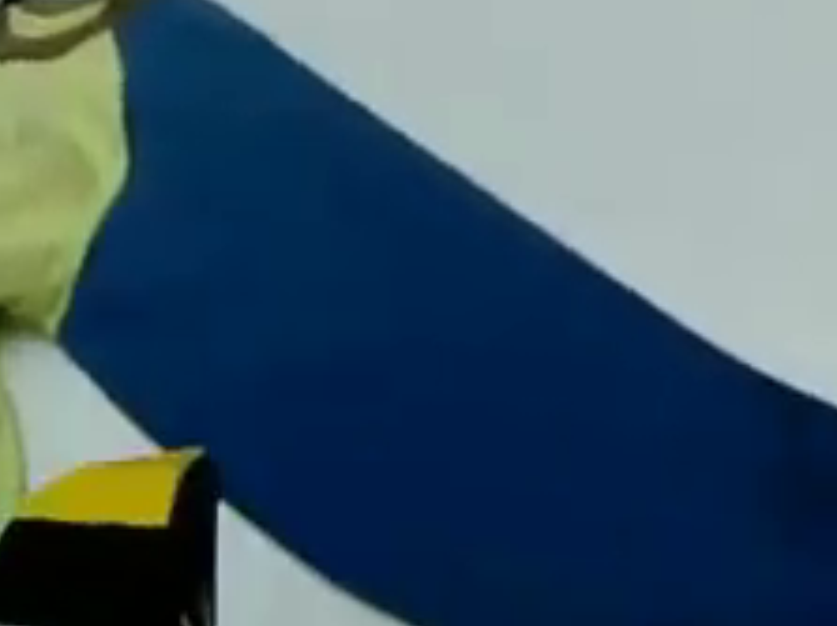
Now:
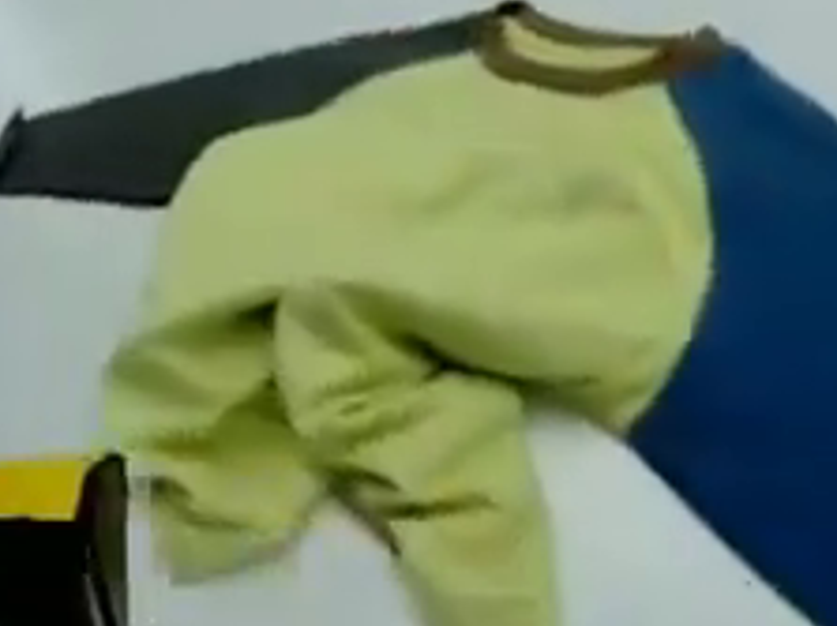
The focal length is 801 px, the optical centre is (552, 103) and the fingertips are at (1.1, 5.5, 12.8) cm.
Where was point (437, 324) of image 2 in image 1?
out of view
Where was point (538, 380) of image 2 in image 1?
out of view
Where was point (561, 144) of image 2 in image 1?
[28, 104]
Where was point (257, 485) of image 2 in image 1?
out of view
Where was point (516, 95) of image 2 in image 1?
[6, 72]
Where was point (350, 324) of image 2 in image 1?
out of view
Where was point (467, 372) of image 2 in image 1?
out of view
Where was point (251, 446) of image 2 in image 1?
out of view
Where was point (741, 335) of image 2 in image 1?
[137, 232]
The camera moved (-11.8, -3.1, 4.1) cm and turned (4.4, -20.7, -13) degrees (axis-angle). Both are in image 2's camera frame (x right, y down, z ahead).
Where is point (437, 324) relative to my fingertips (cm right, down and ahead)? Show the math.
Match in image 1: out of view, so can't triangulate
Depth by eye ≈ 24.5 cm
Right of the camera ≈ -3.6 cm
Down from the camera ≈ 7.0 cm
Offset = (right, down, depth) - fingertips = (-3.6, 7.0, 24.5) - (1.1, 5.5, 12.8) = (-4.7, 1.5, 11.7) cm
Between the fingers? no
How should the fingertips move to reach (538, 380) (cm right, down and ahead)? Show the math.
Match in image 1: out of view, so can't triangulate
Depth by eye ≈ 25.0 cm
Right of the camera ≈ -0.4 cm
Down from the camera ≈ 9.0 cm
Offset = (right, down, depth) - fingertips = (-0.4, 9.0, 25.0) - (1.1, 5.5, 12.8) = (-1.5, 3.5, 12.2) cm
Between the fingers? no
